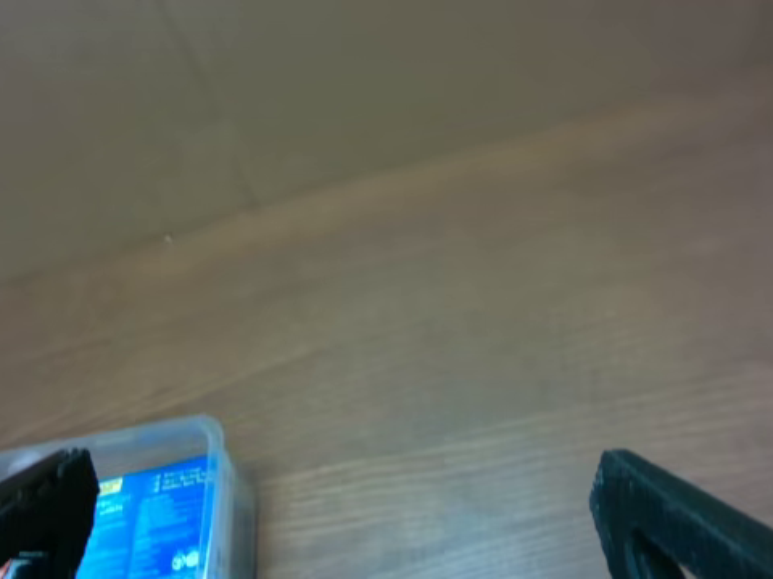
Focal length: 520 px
In the gripper's forward direction, the gap from the tips to the container at 174,484 measures 203mm.
The alignment correction needed for the container at 174,484 in the tool frame is 115mm to the left and 207mm down.
